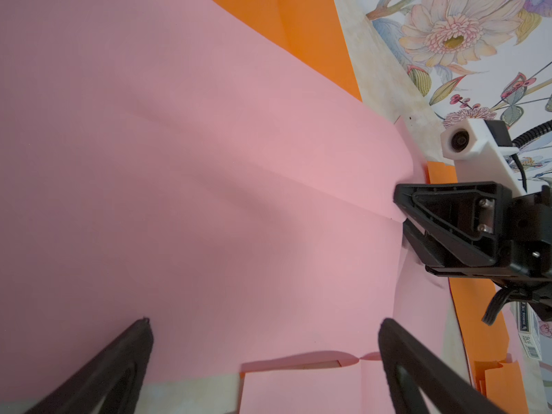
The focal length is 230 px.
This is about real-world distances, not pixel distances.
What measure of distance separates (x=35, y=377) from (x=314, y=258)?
0.139m

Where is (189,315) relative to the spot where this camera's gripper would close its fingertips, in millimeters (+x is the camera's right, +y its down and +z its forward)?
(-37, 0, 14)

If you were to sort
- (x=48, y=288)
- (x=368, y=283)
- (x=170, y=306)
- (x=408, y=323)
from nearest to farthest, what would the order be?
(x=48, y=288)
(x=170, y=306)
(x=368, y=283)
(x=408, y=323)

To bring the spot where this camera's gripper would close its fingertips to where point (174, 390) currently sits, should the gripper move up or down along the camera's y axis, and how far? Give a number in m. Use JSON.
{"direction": "down", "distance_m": 0.027}

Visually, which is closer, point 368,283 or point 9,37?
point 9,37

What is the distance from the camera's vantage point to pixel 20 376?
0.245 feet

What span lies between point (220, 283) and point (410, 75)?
0.441 m

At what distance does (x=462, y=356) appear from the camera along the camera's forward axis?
297mm

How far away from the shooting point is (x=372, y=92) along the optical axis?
0.923 feet

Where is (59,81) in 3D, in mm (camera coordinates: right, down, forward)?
(-92, -50, 93)

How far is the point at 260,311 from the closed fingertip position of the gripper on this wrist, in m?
0.038

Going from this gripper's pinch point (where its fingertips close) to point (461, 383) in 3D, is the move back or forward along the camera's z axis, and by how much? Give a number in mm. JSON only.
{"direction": "back", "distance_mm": 30}

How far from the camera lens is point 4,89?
0.271ft

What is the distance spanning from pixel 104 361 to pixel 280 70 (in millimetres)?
171

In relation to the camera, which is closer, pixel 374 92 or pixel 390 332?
pixel 390 332

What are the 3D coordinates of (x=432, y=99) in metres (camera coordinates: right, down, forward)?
(0.278, -0.179, 0.423)

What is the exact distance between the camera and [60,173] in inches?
3.51

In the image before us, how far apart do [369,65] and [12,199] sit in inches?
13.55

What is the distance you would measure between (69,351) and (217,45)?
0.161 m

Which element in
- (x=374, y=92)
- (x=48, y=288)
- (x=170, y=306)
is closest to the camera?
(x=48, y=288)

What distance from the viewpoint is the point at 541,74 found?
1.172 ft

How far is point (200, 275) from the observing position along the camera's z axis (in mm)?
117

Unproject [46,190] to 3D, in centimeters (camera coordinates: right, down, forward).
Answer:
(-8.9, -0.6, 8.6)

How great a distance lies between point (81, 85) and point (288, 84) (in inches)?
4.66

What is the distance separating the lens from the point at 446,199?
197 mm

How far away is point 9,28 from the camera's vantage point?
8.6 centimetres

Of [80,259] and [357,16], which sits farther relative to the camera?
[357,16]
